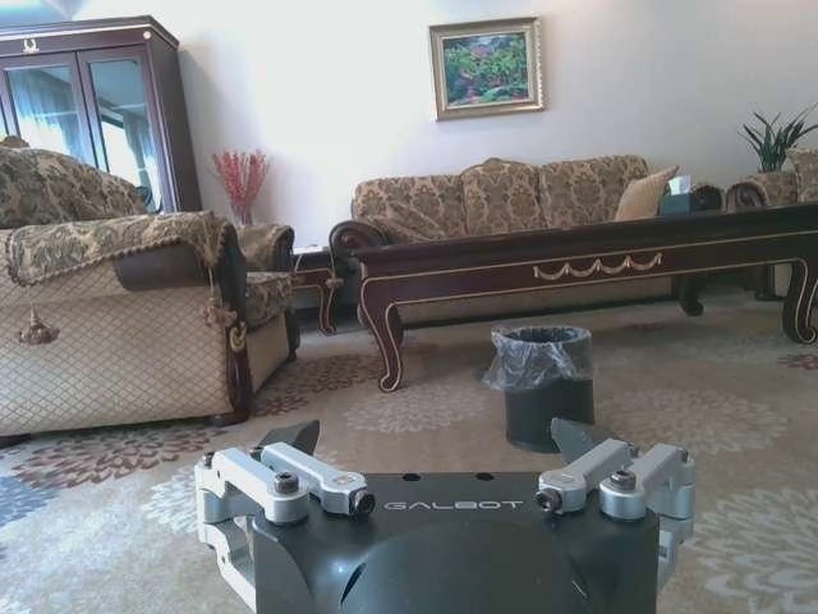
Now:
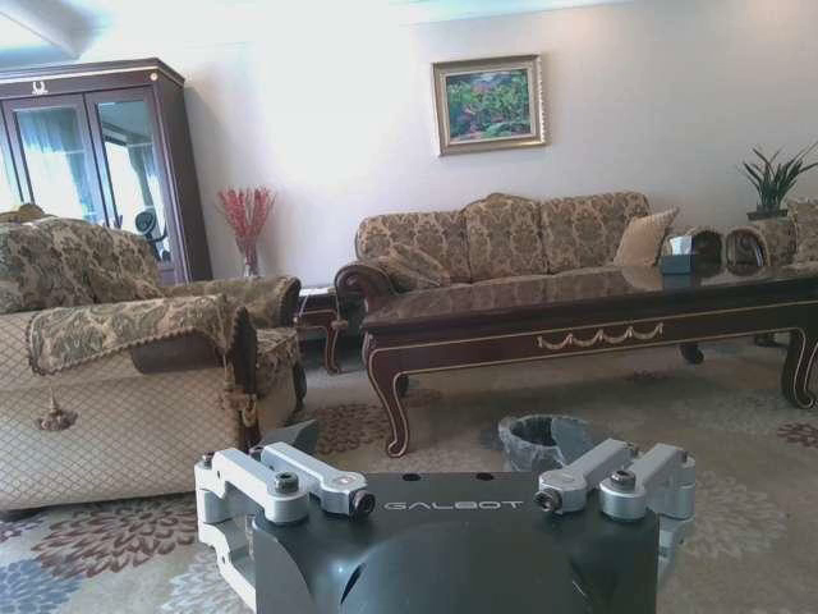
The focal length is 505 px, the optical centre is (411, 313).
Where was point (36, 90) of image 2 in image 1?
[27, 48]
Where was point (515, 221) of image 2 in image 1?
[513, 185]
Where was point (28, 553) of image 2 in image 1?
[9, 471]
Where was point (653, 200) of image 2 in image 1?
[652, 164]
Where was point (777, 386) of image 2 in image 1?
[778, 328]
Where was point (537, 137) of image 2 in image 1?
[535, 102]
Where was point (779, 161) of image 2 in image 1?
[780, 124]
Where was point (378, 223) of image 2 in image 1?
[375, 186]
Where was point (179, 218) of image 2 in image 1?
[173, 179]
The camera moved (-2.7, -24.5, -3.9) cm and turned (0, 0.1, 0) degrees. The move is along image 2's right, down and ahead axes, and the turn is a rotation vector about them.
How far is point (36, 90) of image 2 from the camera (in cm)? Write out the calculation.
In image 1: (27, 48)
Lens distortion: small
Without the rotation = (27, 48) rotated by (0, -0.1, 0) degrees = (26, 48)
Shift in y = 48 − 90 = -42 px
Pixels from centre = 48 − 313 = -265 px
Depth = (focal length × move down − pixels from centre × move ahead) ÷ shift = (505 × (-24.5) − (-265) × (-3.9)) ÷ (-42) = (-12372.5 − 1033.5) ÷ (-42) = -13406 ÷ (-42) = 319.2 cm
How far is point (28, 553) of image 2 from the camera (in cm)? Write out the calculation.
In image 1: (9, 471)
Lens distortion: small
Without the rotation = (9, 471) rotated by (0, -0.1, 0) degrees = (8, 471)
Shift in y = 471 − 553 = -82 px
Pixels from centre = 471 − 313 = 158 px
Depth = (focal length × move down − pixels from centre × move ahead) ÷ shift = (505 × (-24.5) − 158 × (-3.9)) ÷ (-82) = (-12372.5 − (-616.2)) ÷ (-82) = -11756.3 ÷ (-82) = 143.4 cm
